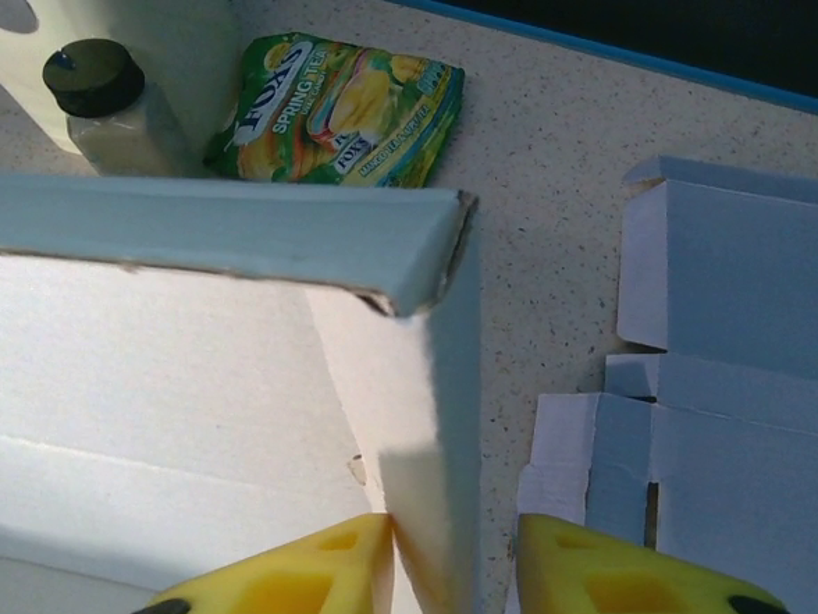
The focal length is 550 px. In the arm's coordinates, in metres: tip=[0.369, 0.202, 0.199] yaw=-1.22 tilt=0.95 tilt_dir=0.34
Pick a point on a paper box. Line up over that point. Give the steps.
Paper box: at (756, 274)
Spot straight below the gripper: (455, 542)
Offset right in the image ≈ 0.183 m
Offset up in the image ≈ 0.171 m
Image right, in the arm's axes = (cos(yaw), sin(yaw)) = (cos(-1.22), sin(-1.22)) = (0.344, -0.939)
Image up, in the arm's axes = (-sin(yaw), cos(yaw)) = (0.939, 0.344)
Move = offset right * image right + offset up * image up = 0.183 * (0.344, -0.939) + 0.171 * (0.939, 0.344) = (0.224, -0.113) m
Goal = tip + move = (0.369, 0.202) + (0.224, -0.113) = (0.593, 0.089) m
Length of the move = sqrt(0.224^2 + (-0.113)^2) = 0.251 m
Lined up already (within 0.02 m)? 0.251 >= 0.02, so no
